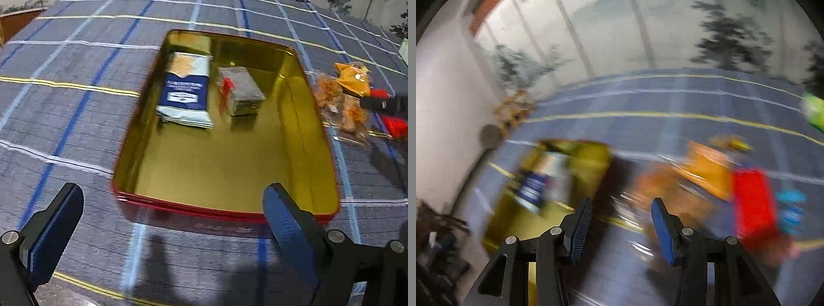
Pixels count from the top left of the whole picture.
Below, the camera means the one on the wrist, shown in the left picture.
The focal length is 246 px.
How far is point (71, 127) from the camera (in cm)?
25.6
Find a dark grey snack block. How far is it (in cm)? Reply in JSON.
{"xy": [240, 89], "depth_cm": 26.4}
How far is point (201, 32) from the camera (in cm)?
30.8
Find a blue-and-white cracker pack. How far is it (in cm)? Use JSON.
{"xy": [185, 95], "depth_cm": 26.9}
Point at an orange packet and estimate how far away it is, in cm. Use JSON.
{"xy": [353, 78], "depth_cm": 29.8}
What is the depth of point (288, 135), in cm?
25.6
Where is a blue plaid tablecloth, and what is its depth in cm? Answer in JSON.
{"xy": [47, 102], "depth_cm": 28.2}
